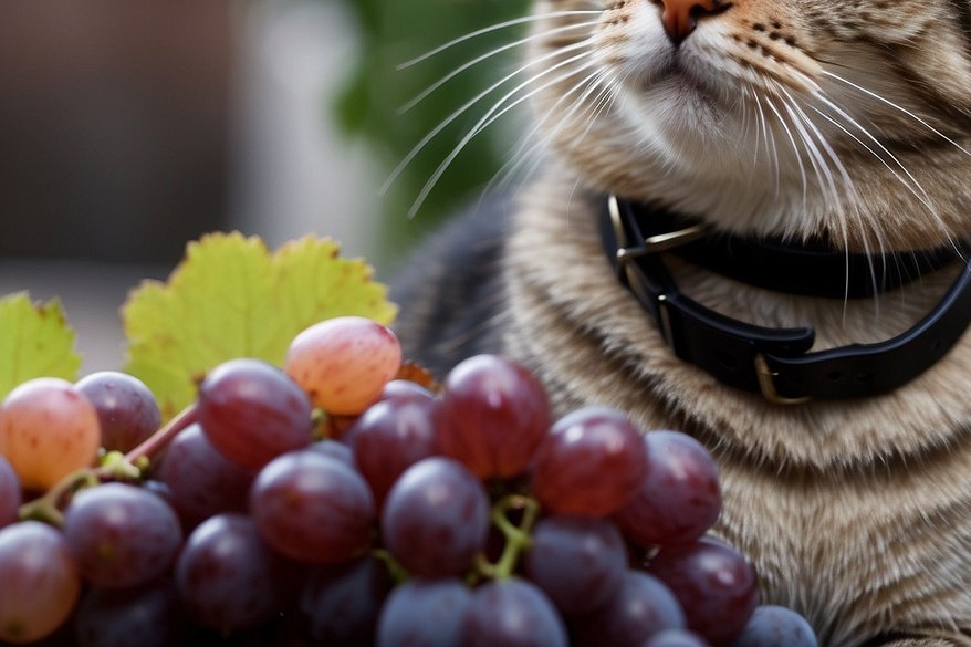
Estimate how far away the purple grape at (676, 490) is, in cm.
55.5
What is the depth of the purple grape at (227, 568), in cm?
54.2
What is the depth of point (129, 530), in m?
0.542
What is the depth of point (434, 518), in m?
0.533
